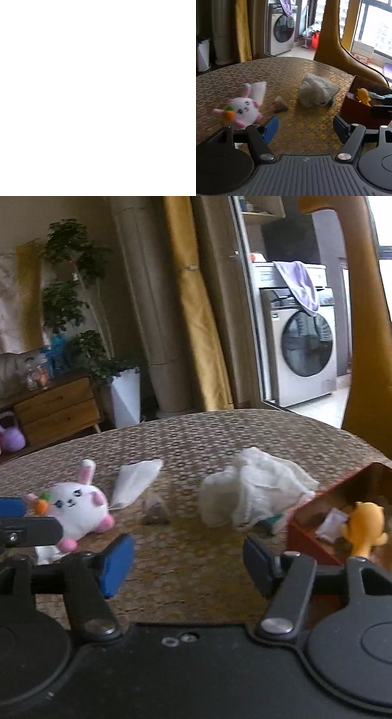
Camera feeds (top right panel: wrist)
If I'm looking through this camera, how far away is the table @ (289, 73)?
Approximately 60 centimeters.
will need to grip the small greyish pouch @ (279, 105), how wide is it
4 centimeters, roughly.
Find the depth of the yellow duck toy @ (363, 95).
Depth: 44 centimeters.
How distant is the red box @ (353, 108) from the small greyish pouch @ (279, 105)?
The distance is about 23 centimeters.
